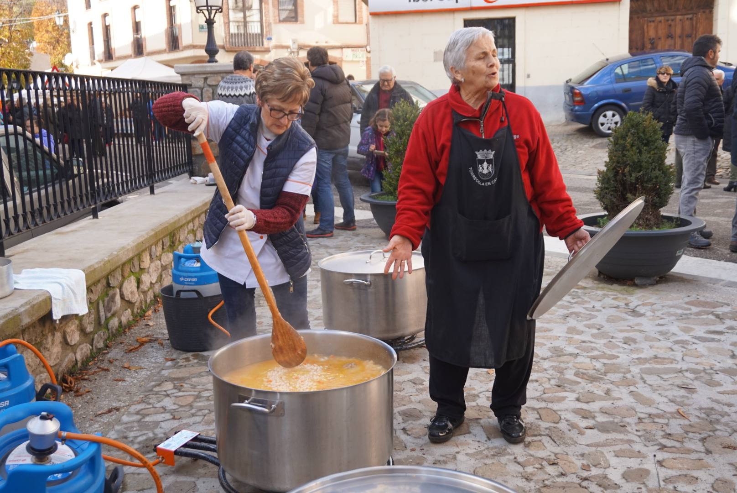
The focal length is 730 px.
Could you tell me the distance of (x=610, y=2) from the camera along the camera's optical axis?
19.1m

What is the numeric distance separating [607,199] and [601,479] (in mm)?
3782

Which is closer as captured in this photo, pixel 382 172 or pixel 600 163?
pixel 382 172

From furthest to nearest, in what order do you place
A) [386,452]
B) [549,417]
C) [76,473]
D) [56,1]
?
[56,1], [549,417], [386,452], [76,473]

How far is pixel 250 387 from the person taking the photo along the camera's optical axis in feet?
9.64

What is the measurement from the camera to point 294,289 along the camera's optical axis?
3.66 metres

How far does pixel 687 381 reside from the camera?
4.29 metres

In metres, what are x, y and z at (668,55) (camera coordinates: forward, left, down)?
(15.43, -6.35, -4.04)

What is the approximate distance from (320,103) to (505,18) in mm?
12920

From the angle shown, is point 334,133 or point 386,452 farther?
point 334,133

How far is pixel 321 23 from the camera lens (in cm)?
3678

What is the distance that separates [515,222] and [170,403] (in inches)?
87.8

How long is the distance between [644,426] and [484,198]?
5.00ft

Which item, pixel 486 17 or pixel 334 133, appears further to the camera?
pixel 486 17

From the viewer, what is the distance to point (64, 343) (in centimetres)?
437

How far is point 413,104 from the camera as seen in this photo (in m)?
9.62

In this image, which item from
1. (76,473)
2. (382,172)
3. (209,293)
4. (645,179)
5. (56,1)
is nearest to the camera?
(76,473)

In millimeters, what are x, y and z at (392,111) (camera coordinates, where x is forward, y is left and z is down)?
(8391, -276, -1552)

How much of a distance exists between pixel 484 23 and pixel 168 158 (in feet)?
46.3

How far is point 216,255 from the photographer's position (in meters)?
3.53

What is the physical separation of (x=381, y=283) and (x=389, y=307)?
0.55 ft

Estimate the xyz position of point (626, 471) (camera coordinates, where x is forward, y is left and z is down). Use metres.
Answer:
(3.28, -1.16, 1.01)

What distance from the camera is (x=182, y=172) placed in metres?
8.86
